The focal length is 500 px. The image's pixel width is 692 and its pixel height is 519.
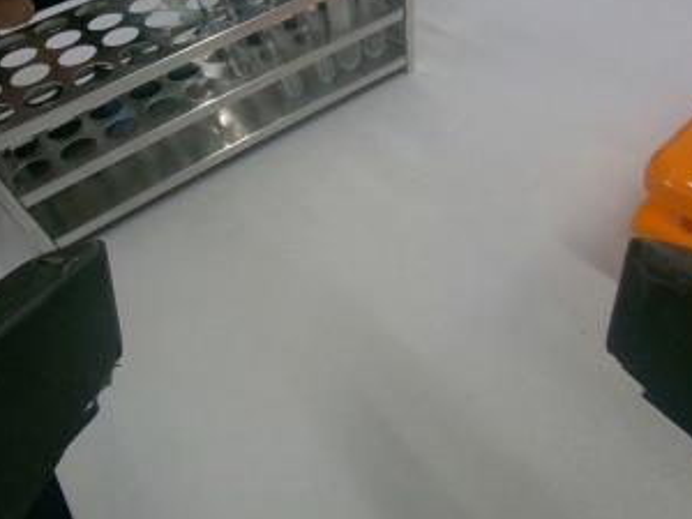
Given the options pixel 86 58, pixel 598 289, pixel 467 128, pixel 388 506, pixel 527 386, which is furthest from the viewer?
pixel 467 128

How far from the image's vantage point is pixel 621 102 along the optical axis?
28.3cm

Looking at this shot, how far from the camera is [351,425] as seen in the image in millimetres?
184

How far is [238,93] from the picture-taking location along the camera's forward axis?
26.0 cm

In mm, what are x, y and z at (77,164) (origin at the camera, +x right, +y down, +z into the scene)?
(-128, -45, 232)

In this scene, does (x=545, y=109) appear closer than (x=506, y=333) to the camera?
No

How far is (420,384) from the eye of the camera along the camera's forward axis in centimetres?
19.1

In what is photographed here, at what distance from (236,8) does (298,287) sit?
145mm

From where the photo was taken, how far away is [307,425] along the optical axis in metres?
0.185

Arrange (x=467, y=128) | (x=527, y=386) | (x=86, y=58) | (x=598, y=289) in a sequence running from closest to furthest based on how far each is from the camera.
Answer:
(x=527, y=386) < (x=598, y=289) < (x=86, y=58) < (x=467, y=128)

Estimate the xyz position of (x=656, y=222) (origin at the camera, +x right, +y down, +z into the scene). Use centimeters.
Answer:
(12.1, -1.4, 19.9)

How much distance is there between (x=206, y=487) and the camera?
0.573 ft

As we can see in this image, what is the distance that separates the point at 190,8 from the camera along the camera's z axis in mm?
255

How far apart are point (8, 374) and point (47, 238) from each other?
211 millimetres

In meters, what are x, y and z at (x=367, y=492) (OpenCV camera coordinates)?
(0.007, 0.078, 0.169)

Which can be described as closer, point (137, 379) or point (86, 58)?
point (137, 379)

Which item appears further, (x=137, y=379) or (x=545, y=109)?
(x=545, y=109)

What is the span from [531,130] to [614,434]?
0.167 metres

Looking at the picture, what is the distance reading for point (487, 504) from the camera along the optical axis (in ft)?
0.534

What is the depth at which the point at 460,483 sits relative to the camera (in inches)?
6.60

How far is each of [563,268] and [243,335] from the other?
14.0 centimetres

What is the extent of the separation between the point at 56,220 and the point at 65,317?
20.3 centimetres

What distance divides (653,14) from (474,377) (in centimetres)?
29.5
